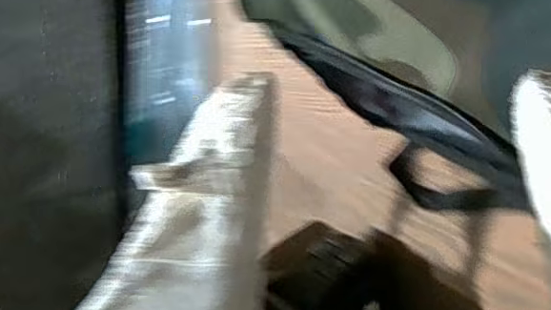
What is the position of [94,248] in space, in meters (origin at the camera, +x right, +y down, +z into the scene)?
(-0.272, 0.142, 0.984)

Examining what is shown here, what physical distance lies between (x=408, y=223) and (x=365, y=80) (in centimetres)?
26.5

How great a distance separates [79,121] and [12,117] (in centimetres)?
9.0

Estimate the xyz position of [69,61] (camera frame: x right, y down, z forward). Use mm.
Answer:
(-276, -127, 864)

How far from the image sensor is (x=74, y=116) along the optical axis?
0.895 meters

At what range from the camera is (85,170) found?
0.929m

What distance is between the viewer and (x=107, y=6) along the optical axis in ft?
2.869

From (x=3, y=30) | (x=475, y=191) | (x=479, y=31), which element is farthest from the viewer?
(x=3, y=30)

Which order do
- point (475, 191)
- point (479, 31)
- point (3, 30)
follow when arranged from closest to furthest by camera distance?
point (479, 31), point (475, 191), point (3, 30)

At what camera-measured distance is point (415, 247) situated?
65.7 centimetres

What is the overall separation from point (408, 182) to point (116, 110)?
483 millimetres

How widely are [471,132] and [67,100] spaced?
25.38 inches

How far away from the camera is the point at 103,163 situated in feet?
3.105

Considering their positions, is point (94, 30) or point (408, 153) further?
point (94, 30)

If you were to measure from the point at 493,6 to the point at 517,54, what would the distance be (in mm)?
32

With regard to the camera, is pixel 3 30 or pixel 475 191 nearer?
pixel 475 191

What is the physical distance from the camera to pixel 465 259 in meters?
0.608

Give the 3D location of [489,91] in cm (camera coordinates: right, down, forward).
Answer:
(13.1, -3.9, 36.4)

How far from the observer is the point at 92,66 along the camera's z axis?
889mm

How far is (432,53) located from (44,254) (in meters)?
0.721

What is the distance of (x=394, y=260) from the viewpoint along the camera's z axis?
68.5cm

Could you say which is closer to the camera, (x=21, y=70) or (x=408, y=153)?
(x=408, y=153)

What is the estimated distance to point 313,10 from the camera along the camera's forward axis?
446 mm
